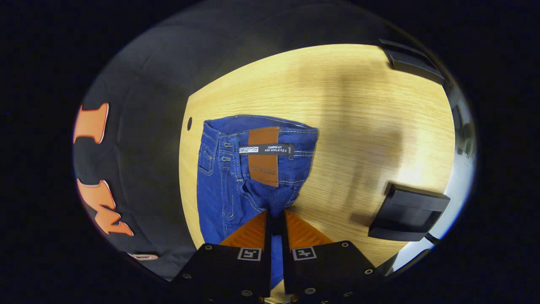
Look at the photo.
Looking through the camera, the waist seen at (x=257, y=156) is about 14 centimetres away.
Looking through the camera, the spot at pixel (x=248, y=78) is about 22 centimetres away.
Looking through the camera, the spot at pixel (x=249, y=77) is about 22 centimetres away.
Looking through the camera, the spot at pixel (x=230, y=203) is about 20 centimetres away.
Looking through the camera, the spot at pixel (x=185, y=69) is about 42 centimetres away.
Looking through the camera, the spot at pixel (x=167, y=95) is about 42 centimetres away.
